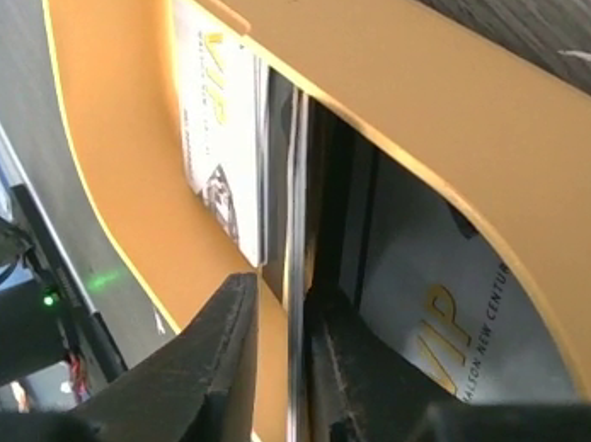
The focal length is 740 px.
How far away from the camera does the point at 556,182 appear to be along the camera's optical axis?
0.09 m

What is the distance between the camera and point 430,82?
0.11 meters

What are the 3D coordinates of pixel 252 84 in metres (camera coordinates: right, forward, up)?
(-0.010, 0.172, 0.032)

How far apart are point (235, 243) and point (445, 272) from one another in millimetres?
88

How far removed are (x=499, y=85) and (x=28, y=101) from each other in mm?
398

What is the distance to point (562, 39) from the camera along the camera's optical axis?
0.12m

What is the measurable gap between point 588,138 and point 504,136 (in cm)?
1.3

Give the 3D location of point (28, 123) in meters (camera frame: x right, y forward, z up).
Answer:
(-0.172, 0.471, 0.063)

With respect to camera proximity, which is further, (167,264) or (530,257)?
(167,264)

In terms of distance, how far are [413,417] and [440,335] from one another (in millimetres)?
73

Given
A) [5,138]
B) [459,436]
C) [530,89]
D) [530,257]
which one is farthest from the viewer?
[5,138]

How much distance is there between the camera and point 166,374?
3.58 inches

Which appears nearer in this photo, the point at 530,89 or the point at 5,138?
the point at 530,89

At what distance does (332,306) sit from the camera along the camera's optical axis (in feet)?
0.39

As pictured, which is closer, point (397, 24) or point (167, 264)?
point (397, 24)

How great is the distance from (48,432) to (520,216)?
0.220ft

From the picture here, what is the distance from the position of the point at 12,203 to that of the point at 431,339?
0.48 m

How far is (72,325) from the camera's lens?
0.50 metres

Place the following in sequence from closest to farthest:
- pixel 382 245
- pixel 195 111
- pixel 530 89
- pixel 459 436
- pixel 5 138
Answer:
1. pixel 459 436
2. pixel 530 89
3. pixel 382 245
4. pixel 195 111
5. pixel 5 138

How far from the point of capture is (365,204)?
15.0 cm

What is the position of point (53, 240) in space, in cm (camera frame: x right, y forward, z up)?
(-17.0, 51.7, -1.4)

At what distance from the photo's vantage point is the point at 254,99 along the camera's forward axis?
0.564 ft

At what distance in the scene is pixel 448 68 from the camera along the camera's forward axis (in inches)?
4.39
